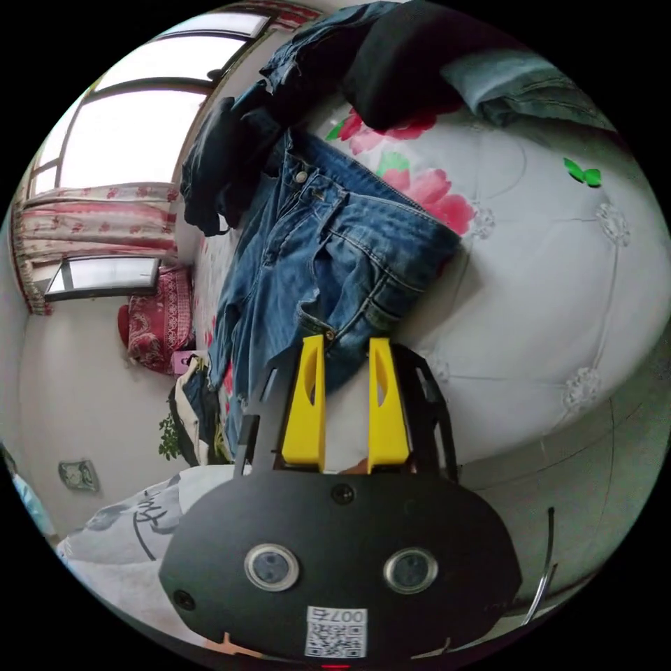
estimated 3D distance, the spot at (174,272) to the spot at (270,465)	2.26 m
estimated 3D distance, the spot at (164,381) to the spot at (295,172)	2.18 m
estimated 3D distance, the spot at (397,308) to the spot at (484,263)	0.07 m
